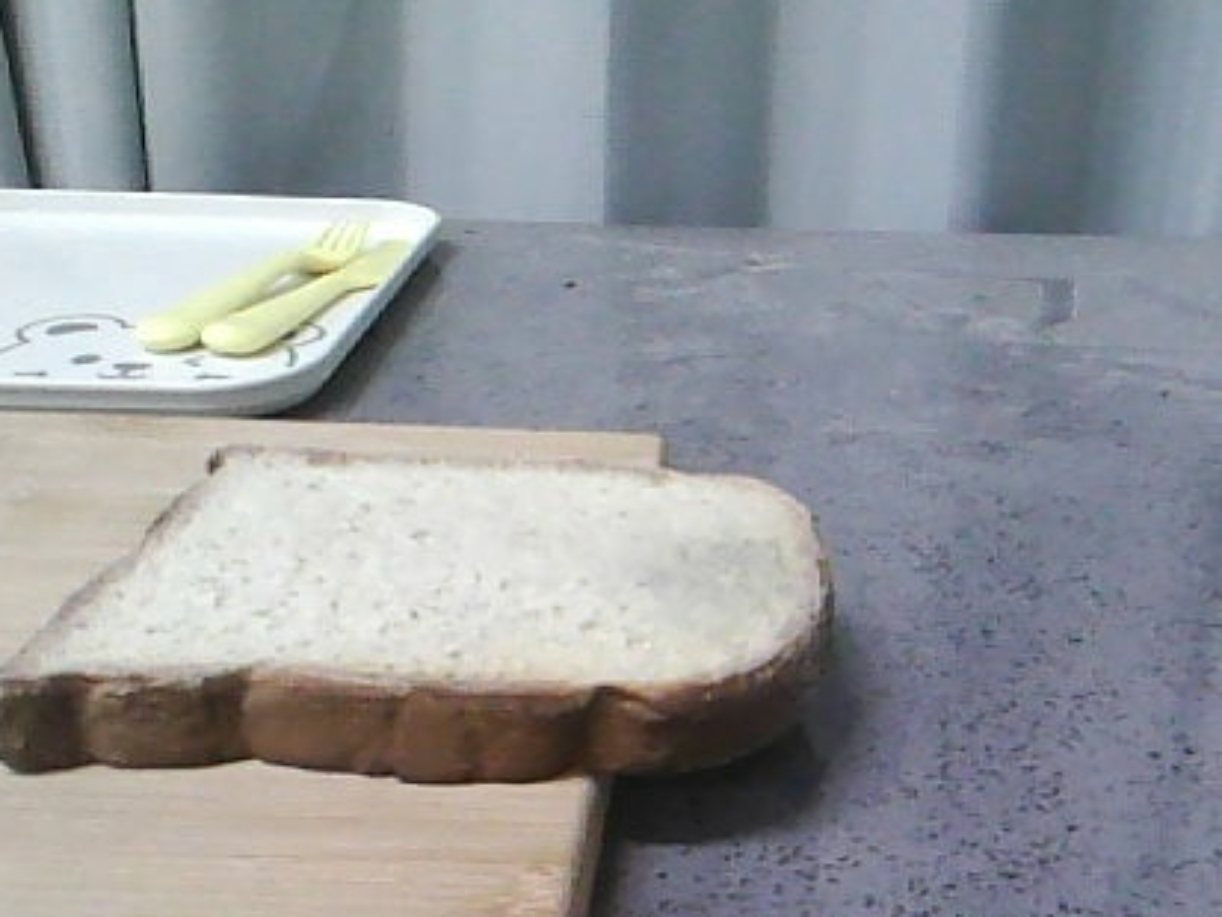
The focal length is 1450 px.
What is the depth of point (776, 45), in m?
0.703
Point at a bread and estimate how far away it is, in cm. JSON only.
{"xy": [421, 619], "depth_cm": 26.9}
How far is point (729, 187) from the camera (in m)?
0.732
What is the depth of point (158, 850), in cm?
23.3
